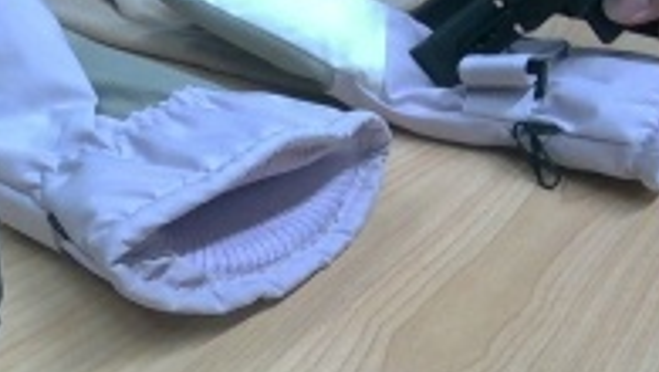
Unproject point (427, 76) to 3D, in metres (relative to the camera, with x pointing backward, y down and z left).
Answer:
(-0.316, -0.047, -0.041)

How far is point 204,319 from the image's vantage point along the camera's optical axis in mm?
201

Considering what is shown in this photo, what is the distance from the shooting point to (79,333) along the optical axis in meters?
0.191

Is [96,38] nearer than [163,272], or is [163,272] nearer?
[163,272]

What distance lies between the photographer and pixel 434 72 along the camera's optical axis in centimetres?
31.3

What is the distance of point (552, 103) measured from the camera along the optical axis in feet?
0.946

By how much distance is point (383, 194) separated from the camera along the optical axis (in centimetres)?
27.0

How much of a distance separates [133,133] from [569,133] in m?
0.165

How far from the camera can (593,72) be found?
0.955ft

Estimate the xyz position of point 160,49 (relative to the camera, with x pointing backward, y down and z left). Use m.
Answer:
(-0.361, -0.069, 0.085)

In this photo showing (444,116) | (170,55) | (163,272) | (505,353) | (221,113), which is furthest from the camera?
(170,55)

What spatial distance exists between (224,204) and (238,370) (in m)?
0.048

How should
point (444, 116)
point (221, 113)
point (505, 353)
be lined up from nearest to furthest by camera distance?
1. point (505, 353)
2. point (221, 113)
3. point (444, 116)

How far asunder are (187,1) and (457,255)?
17.1cm

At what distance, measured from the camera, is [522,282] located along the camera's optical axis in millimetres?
231

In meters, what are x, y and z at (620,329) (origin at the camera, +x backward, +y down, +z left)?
(-0.217, 0.040, -0.082)

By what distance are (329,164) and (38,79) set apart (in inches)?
3.94

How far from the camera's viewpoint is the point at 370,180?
0.244 metres

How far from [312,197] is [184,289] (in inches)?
2.25

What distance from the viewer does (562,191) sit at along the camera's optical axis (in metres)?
0.285

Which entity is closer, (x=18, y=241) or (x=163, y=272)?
(x=163, y=272)

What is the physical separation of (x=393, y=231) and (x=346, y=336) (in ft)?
0.183

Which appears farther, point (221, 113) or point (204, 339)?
point (221, 113)
